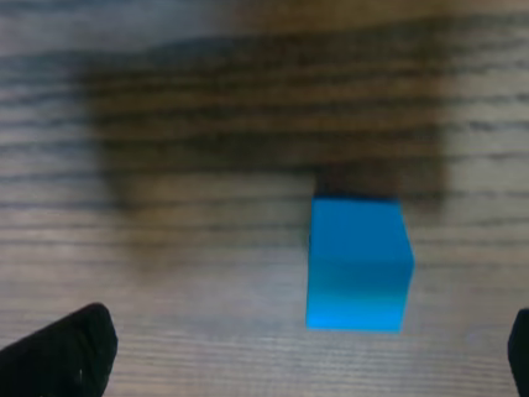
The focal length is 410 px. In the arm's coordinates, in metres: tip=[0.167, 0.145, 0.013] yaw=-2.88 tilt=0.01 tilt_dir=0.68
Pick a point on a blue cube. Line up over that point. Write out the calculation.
Blue cube: at (359, 265)
Going straight down, the gripper lands at: (311, 307)
Error right in the picture: about 0.011 m
Error up in the picture: about 0.015 m
Picture right, in the arm's axes = (cos(yaw), sin(yaw)) = (cos(-2.88), sin(-2.88)) = (-0.966, -0.259)
Picture up, in the arm's axes = (-sin(yaw), cos(yaw)) = (0.259, -0.966)
Move = error right * picture right + error up * picture up = 0.011 * (-0.966, -0.259) + 0.015 * (0.259, -0.966) = (-0.007, -0.017) m
Goal = tip + move = (0.167, 0.145) + (-0.007, -0.017) = (0.160, 0.128) m
Distance to move = sqrt((-0.007)^2 + (-0.017)^2) = 0.018 m
Lined up before moving (within 0.02 m)? 0.018 < 0.02, so yes
